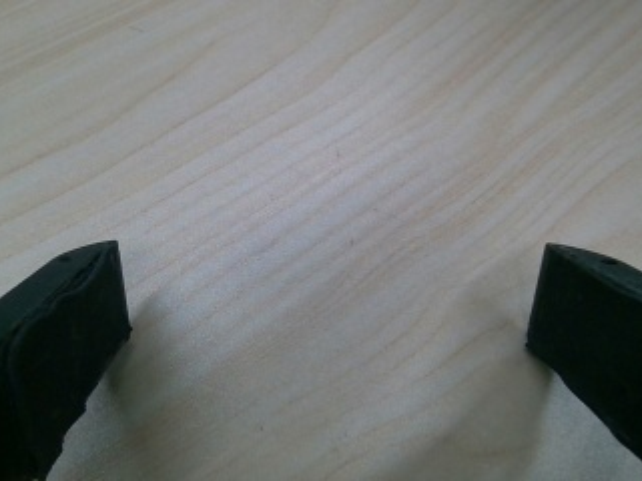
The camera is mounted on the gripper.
Q: Camera distance of the point at (x=205, y=239) in cm?
A: 10.6 centimetres.
Q: what is distance of the point at (x=508, y=193) to the camera
Report lengths in cm.
A: 11.8 centimetres.
Q: Say the depth of the point at (x=309, y=459). Report lengths in cm.
A: 8.6 centimetres.
Q: I'm wondering how far the point at (x=205, y=239) is from the point at (x=388, y=299). Report lengths in cm.
A: 4.6 centimetres.
Q: How far is the point at (x=334, y=145) from me, looking through this camera in cm?
A: 12.2 centimetres.
Q: Please report the distance between the lens and the point at (x=109, y=163). Report lengths in cm.
A: 11.5 centimetres.
Q: Can you tell how far the point at (x=388, y=299) is from the camera in cm?
A: 10.2 centimetres.
Q: dist the point at (x=309, y=459) to the point at (x=193, y=299) in cm?
A: 4.3 centimetres.
